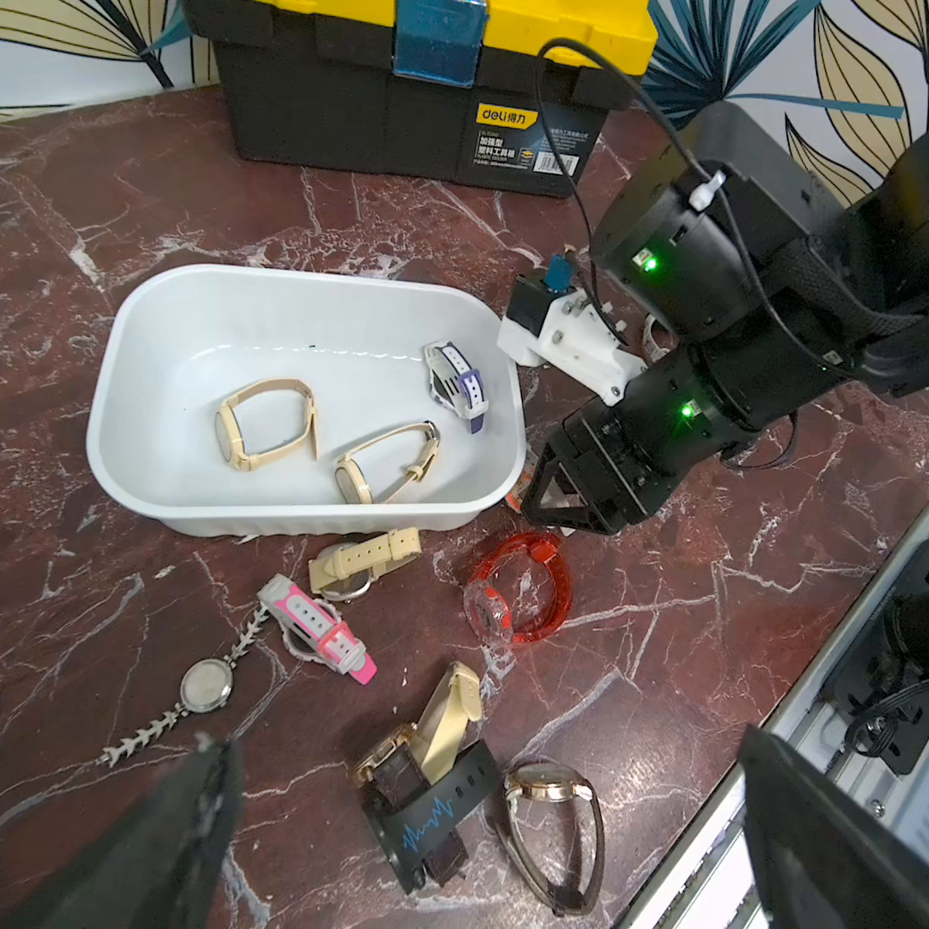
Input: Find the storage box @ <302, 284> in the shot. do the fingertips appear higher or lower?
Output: Lower
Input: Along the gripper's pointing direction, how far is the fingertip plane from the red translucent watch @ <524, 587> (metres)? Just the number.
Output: 0.226
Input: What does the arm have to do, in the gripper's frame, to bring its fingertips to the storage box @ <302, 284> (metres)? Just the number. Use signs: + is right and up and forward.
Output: -0.126, 0.029, 0.305
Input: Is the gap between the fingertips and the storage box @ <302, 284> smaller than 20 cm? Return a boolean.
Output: False
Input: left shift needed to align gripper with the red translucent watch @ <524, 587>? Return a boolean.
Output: False
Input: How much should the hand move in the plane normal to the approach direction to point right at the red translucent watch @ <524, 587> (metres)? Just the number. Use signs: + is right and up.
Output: 0.025, -0.150
